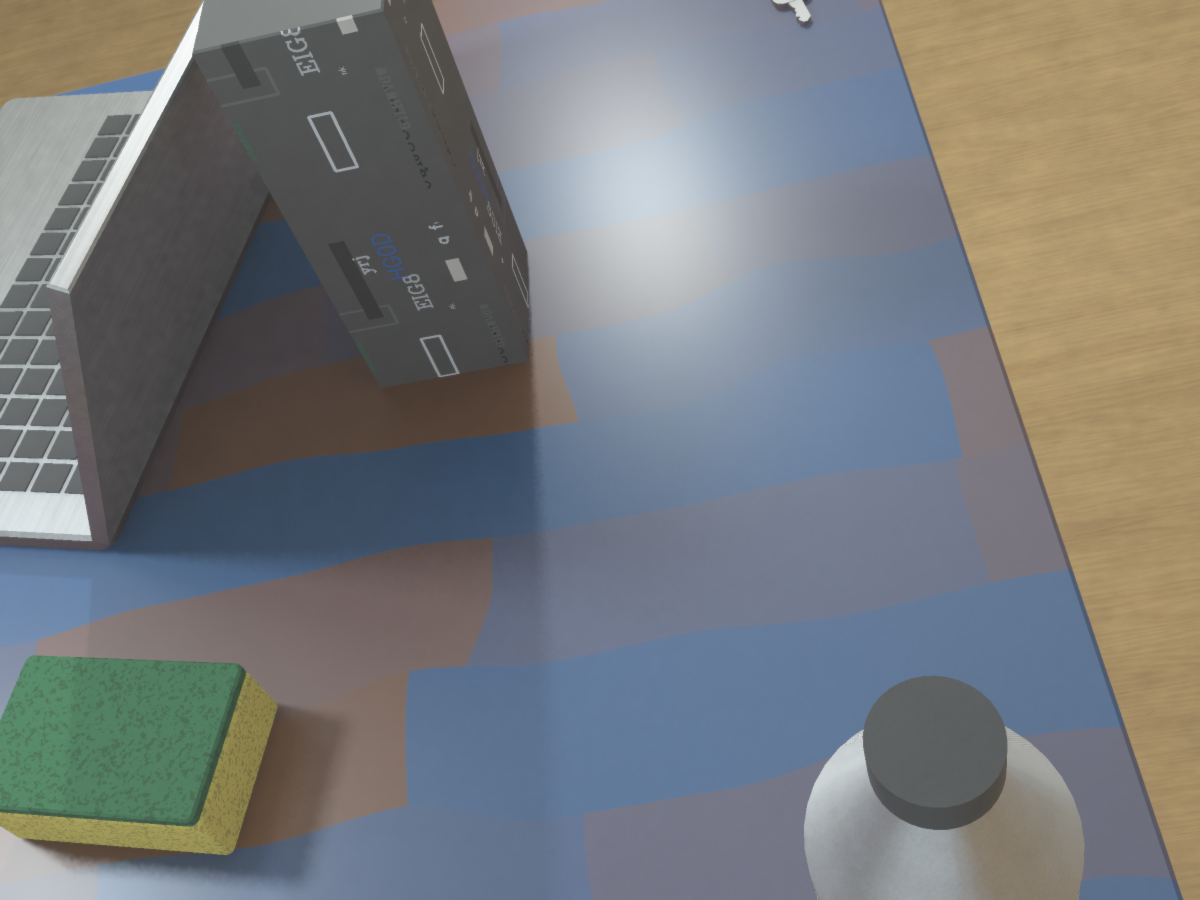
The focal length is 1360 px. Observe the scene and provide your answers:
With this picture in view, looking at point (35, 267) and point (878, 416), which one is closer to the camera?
point (878, 416)

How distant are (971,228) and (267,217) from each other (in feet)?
4.011

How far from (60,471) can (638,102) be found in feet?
1.139

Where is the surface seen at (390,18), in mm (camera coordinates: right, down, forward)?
(-75, -154, 487)

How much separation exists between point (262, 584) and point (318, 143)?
0.193 meters

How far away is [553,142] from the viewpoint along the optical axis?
28.39 inches

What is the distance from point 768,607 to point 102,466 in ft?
0.917

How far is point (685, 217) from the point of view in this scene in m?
0.666

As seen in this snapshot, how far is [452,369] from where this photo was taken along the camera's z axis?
0.636 metres

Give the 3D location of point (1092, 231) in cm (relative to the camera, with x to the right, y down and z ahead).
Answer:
(61.8, -27.4, 170.8)

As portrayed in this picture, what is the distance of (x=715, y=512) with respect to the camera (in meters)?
0.563

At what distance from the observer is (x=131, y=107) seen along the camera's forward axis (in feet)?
2.644

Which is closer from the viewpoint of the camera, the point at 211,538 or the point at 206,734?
the point at 206,734

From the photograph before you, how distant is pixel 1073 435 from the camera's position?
1.542 metres

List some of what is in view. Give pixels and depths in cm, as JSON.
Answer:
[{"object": "sponge", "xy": [132, 752], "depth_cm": 51.4}, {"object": "laptop", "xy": [109, 289], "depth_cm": 50.2}]

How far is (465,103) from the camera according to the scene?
1.935 ft

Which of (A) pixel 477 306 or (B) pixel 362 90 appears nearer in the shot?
(B) pixel 362 90

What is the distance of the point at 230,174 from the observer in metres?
0.639
